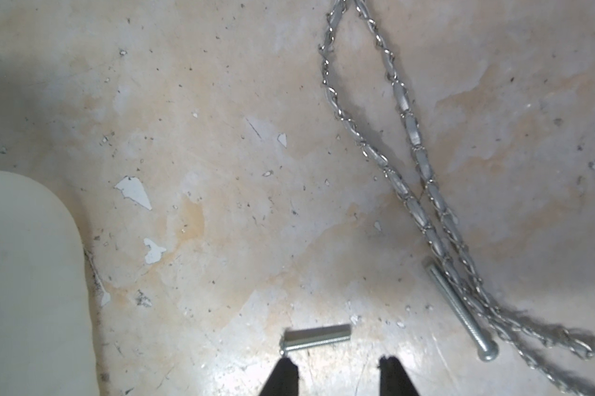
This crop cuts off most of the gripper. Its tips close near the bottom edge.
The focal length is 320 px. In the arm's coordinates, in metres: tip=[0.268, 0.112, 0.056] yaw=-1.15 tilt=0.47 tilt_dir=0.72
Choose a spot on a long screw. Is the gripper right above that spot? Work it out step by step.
Long screw: at (458, 308)
Where the gripper would land: (336, 317)
Gap right in the image ≈ 0.051 m
Gap up in the image ≈ 0.008 m
Image right, in the arm's axes = (cos(yaw), sin(yaw)) = (cos(-1.15), sin(-1.15)) = (0.408, -0.913)
Image up, in the arm's axes = (-sin(yaw), cos(yaw)) = (0.913, 0.408)
Move = gap right · image right + gap up · image up = 0.051 · (0.408, -0.913) + 0.008 · (0.913, 0.408) = (0.028, -0.043) m
Target = tip + move = (0.268, 0.112) + (0.028, -0.043) = (0.296, 0.069) m
Distance to move = √(0.028² + (-0.043)²) = 0.051 m
Lined up (within 0.02 m)? 0.051 ≥ 0.02, so no
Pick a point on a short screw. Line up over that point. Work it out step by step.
Short screw: at (318, 338)
Where the gripper would land: (336, 317)
Gap right in the image ≈ -0.008 m
Gap up in the image ≈ -0.008 m
Image right, in the arm's axes = (cos(yaw), sin(yaw)) = (cos(-1.15), sin(-1.15)) = (0.408, -0.913)
Image up, in the arm's axes = (-sin(yaw), cos(yaw)) = (0.913, 0.408)
Move = gap right · image right + gap up · image up = -0.008 · (0.408, -0.913) + (-0.008) · (0.913, 0.408) = (-0.011, 0.004) m
Target = tip + move = (0.268, 0.112) + (-0.011, 0.004) = (0.257, 0.116) m
Distance to move = √((-0.011)² + 0.004²) = 0.012 m
Already lined up (within 0.02 m)? 0.012 < 0.02, so yes
